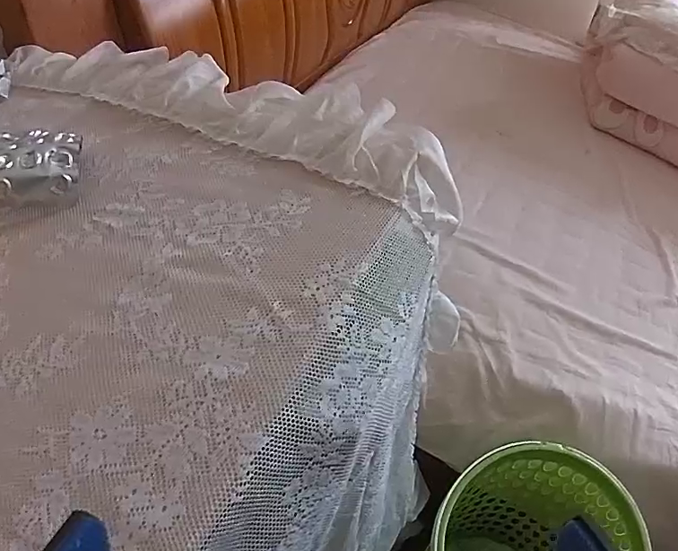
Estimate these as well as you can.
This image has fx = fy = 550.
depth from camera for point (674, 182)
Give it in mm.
1123
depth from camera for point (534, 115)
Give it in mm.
1194
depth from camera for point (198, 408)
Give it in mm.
259
